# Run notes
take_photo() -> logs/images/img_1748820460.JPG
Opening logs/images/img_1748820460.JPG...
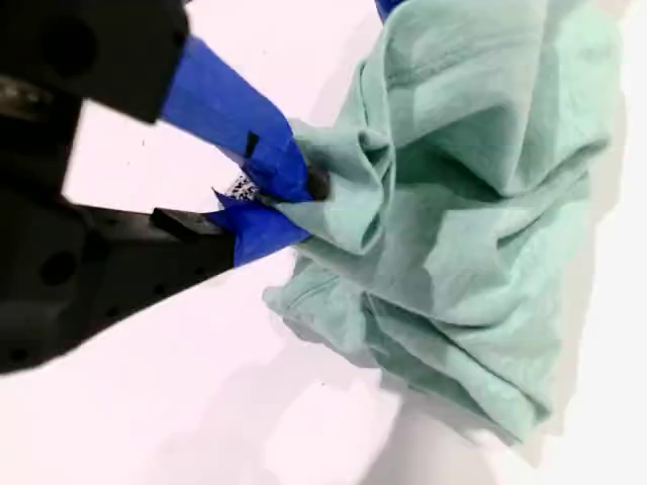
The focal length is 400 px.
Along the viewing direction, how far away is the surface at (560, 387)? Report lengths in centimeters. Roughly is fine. 12 centimeters
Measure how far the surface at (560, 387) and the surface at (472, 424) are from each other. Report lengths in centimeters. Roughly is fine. 3 centimeters
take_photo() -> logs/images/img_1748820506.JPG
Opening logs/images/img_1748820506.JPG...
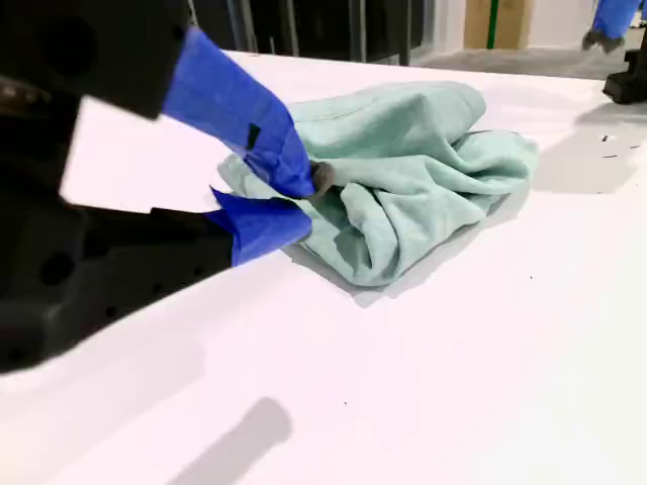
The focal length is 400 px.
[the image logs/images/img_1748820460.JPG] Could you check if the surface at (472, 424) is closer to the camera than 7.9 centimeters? no
